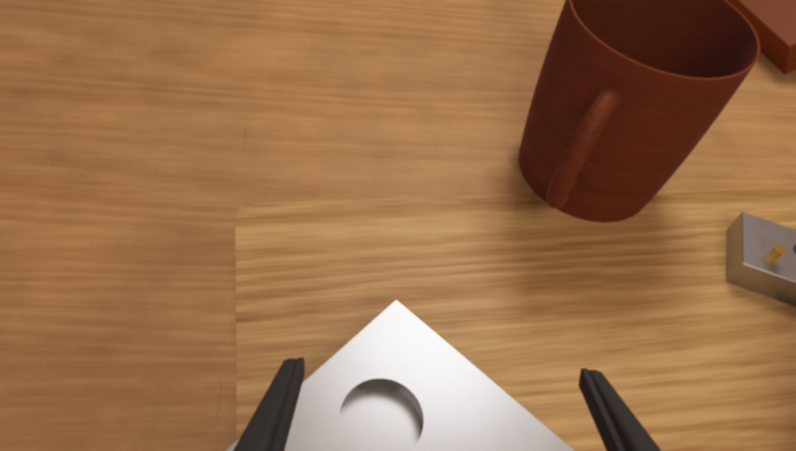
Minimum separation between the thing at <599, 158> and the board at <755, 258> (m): 0.046 metres
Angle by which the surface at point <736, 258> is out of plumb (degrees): 0°
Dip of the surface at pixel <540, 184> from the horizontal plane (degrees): 83°
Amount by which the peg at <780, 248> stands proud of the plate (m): 0.010 metres
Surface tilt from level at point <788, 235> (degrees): 0°
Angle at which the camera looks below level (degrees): 50°
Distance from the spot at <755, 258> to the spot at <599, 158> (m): 0.104 metres
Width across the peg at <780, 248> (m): 0.006 metres
